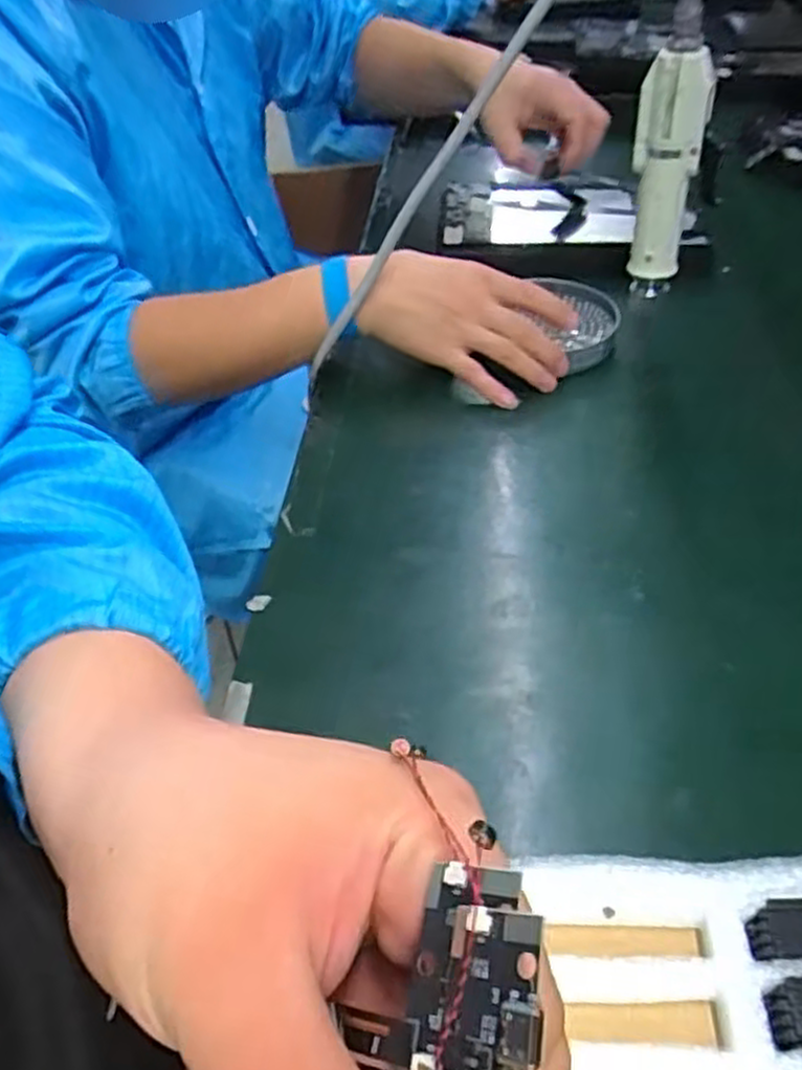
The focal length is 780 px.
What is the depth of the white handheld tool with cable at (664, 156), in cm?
56.2
